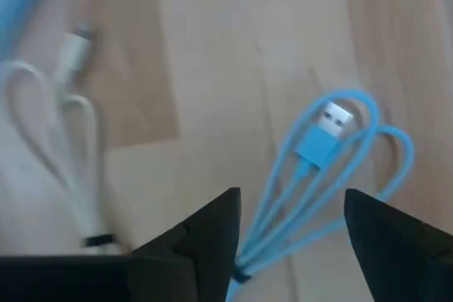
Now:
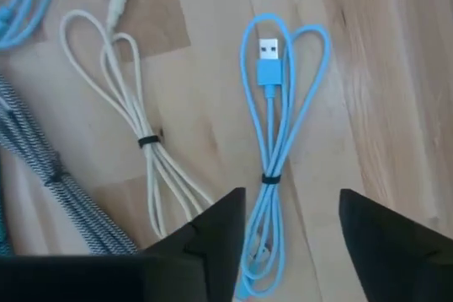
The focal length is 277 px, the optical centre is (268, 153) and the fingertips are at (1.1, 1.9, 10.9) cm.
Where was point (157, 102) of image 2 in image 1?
[118, 203]
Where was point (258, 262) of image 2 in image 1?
out of view
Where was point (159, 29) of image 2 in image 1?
[136, 115]
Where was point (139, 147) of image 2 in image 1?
[83, 244]
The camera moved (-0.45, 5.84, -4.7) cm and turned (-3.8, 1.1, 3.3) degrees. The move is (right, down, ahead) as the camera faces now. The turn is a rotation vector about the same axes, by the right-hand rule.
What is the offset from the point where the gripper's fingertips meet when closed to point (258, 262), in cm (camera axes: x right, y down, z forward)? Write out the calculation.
Match in image 1: out of view, so can't triangulate
Depth ≈ 18.4 cm
Right of the camera = (x - centre x) × depth / focal length = (258 - 268) × 18.4 / 277 = -0.7 cm
Down from the camera = (y - centre y) × depth / focal length = (262 - 153) × 18.4 / 277 = 7.2 cm
From the fingertips = (right, down, depth) - fingertips = (-0.7, 7.2, 18.4) - (1.1, 1.9, 10.9) = (-1.8, 5.3, 7.5) cm
Between the fingers? no
